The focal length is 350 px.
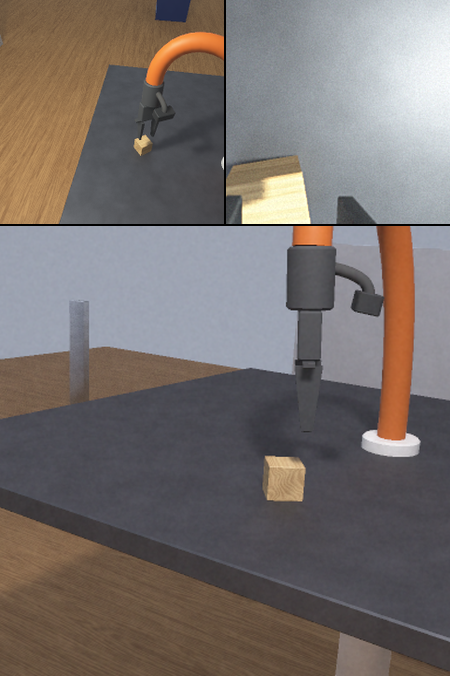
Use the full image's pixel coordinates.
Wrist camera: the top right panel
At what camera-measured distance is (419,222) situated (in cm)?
25.0

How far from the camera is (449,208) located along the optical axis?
9.94 inches

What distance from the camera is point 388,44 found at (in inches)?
9.20

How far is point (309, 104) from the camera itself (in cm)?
22.9
